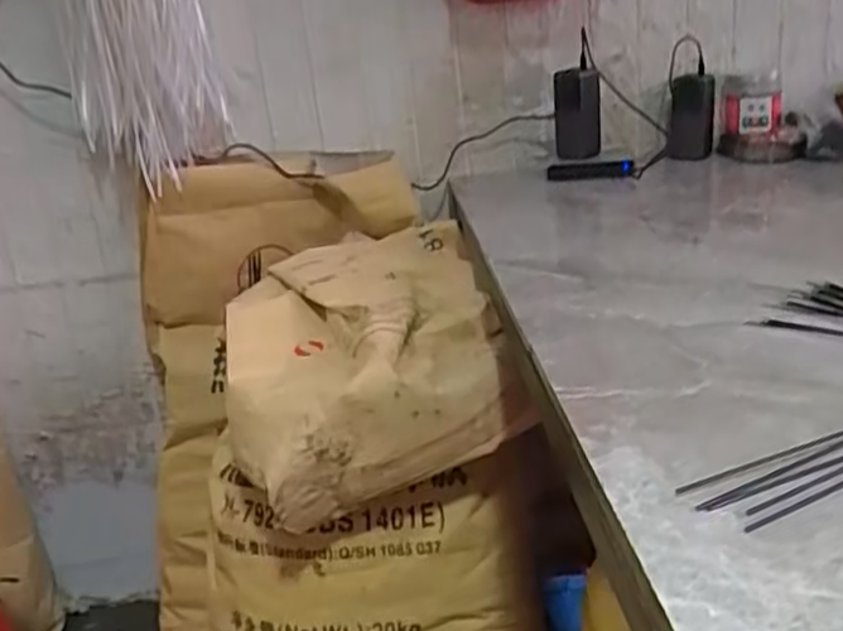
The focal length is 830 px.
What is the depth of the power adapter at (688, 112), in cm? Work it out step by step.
Opposite edges: (692, 73), (690, 160)
True size ≈ 13.2 cm
Size in the image = √((692 − 690)² + (160 − 73)²) = 87 px
Distance from the camera = focal length × true size / size in the image = 830 × 13.2 / 87 = 125.9 cm
